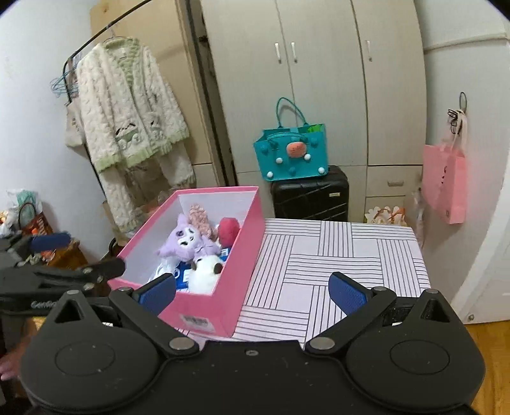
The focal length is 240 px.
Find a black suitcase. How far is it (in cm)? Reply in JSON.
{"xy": [319, 198], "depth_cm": 98.8}
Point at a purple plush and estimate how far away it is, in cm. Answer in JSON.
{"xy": [185, 242], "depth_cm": 40.7}
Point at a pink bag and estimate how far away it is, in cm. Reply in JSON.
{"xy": [445, 176], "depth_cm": 68.3}
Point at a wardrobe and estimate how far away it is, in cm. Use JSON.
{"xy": [347, 61], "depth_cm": 81.7}
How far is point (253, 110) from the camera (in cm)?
103.3
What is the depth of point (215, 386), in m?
0.047
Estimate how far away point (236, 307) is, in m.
0.339
